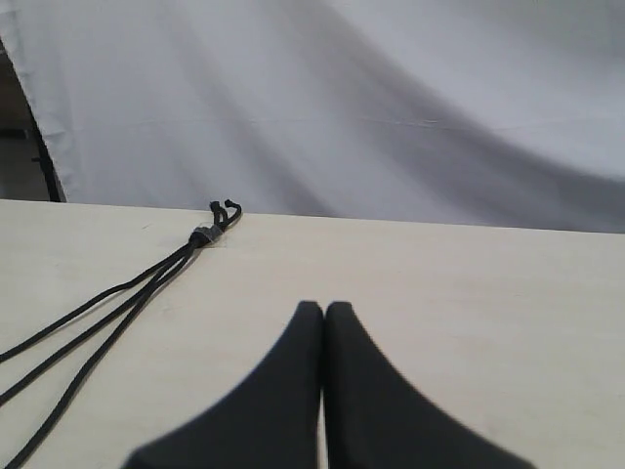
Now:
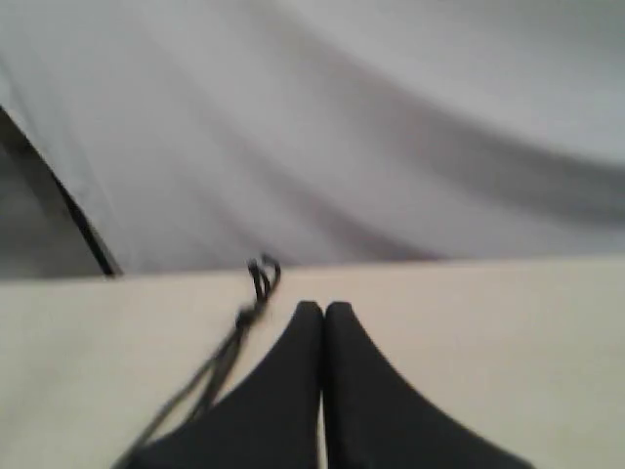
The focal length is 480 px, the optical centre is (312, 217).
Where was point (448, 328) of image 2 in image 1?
[393, 260]
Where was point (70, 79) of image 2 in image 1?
[70, 13]
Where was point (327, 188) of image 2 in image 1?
[297, 153]
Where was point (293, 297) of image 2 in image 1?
[248, 231]
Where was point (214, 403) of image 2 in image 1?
[153, 292]
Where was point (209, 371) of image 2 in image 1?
[152, 274]
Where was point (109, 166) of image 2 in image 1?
[89, 107]
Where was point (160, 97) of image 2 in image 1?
[153, 40]
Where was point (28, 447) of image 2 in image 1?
out of view
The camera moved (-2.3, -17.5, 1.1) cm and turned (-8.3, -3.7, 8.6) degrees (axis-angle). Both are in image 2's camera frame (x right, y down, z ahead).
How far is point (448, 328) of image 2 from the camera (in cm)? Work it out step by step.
Same point in image 1: (393, 260)
Lens distortion: small
With the camera's turn undone = (393, 260) rotated by (8.3, 3.7, -8.6) degrees = (426, 176)
Shift in y = 176 − 328 = -152 px
Pixels from centre = 176 − 217 = -41 px
Depth = (focal length × move down − pixels from centre × move ahead) ÷ shift = (480 × (-17.5) − (-41) × 1.1) ÷ (-152) = (-8400 − (-45.1)) ÷ (-152) = -8354.9 ÷ (-152) = 55.0 cm
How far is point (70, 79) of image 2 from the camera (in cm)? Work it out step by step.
Same point in image 1: (70, 13)
Lens distortion: small
With the camera's turn undone = (70, 13) rotated by (8.3, 3.7, -8.6) degrees = (59, -27)
Shift in y = -27 − 79 = -106 px
Pixels from centre = -27 − 217 = -244 px
Depth = (focal length × move down − pixels from centre × move ahead) ÷ shift = (480 × (-17.5) − (-244) × 1.1) ÷ (-106) = (-8400 − (-268.4)) ÷ (-106) = -8131.6 ÷ (-106) = 76.7 cm
